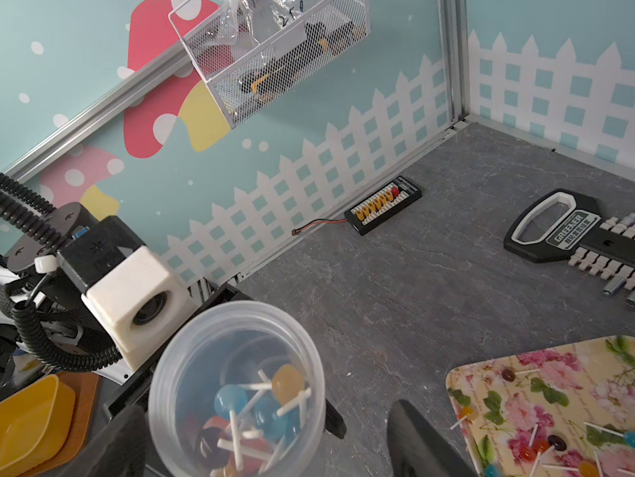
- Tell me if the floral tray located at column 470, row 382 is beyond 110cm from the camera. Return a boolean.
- False
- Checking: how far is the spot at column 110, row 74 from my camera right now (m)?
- I'd say 0.484m.
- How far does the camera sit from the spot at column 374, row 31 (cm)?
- Around 66.8cm.
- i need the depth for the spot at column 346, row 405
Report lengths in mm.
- The spot at column 346, row 405 sits about 487mm away.
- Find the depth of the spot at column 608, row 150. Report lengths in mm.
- Looks like 628mm.
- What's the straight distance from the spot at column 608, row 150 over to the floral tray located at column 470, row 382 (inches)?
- About 17.7in, straight-line.
